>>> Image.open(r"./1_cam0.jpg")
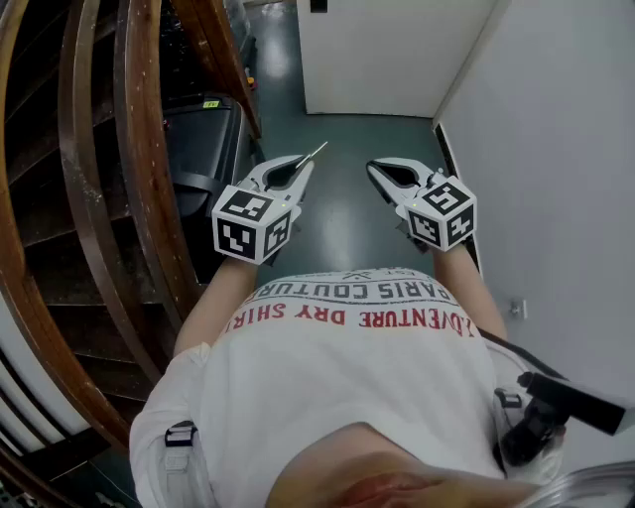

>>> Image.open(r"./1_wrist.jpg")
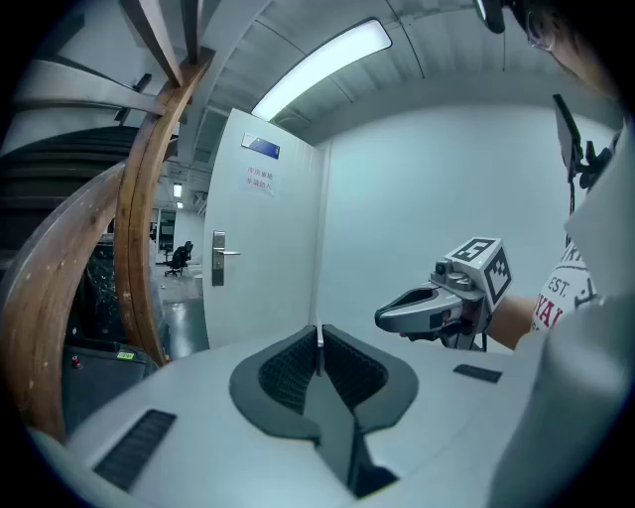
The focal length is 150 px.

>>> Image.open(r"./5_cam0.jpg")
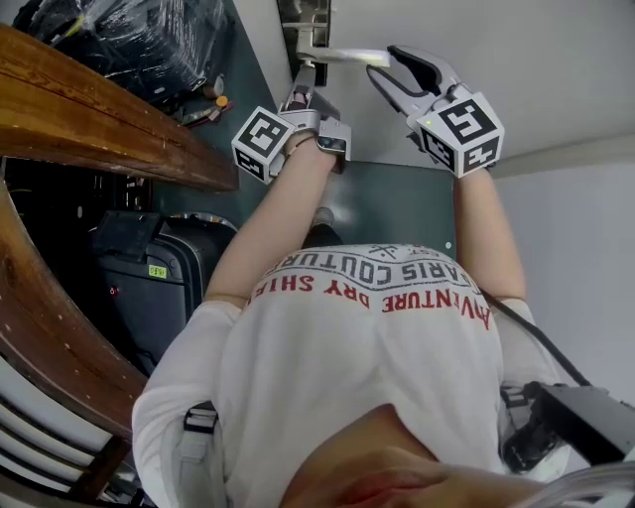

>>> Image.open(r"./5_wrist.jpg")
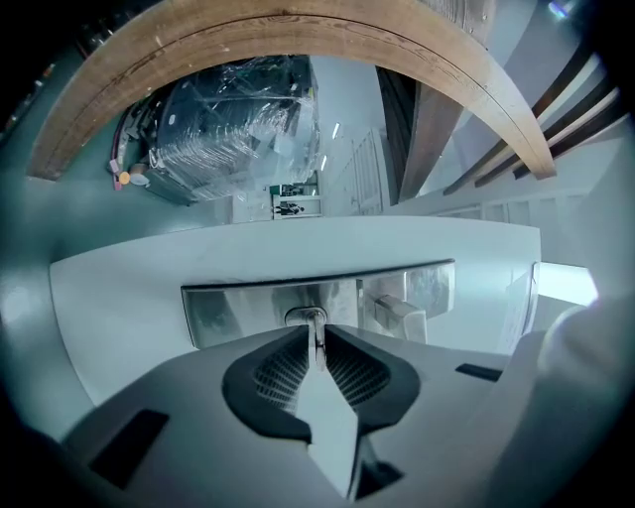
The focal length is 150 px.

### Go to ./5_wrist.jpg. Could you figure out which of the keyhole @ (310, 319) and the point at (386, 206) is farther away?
the point at (386, 206)

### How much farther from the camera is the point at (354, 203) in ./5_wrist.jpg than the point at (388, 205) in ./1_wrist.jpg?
2433 millimetres

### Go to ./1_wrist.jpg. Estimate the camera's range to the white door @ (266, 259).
about 1049 millimetres

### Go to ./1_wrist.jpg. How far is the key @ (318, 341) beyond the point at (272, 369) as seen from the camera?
about 36 millimetres

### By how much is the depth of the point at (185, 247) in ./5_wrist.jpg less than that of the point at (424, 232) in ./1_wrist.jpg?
667 millimetres

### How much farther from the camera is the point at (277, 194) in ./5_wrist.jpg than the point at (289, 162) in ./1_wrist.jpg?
4054 millimetres

